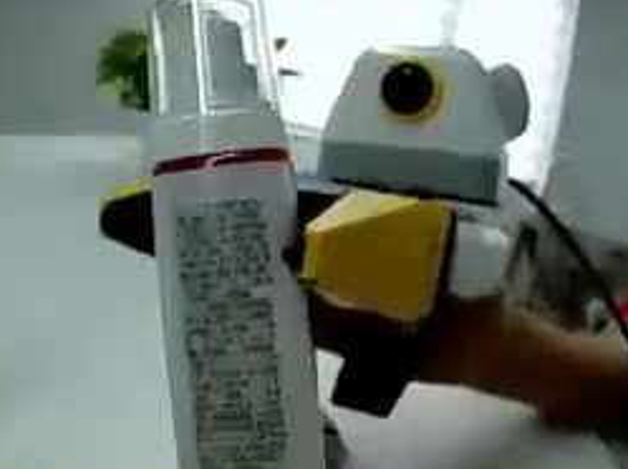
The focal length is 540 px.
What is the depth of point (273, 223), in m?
0.11
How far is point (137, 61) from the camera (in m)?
0.99
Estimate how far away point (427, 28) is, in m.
2.24
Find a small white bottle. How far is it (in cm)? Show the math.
Pixel: (243, 369)
Edges: (163, 283), (288, 268)
Size in the image = √((288 − 163)² + (283 − 268)²) = 126 px
True size ≈ 2.6 cm
Depth = focal length × true size ÷ size in the image = 540 × 2.6 ÷ 126 = 11.1 cm
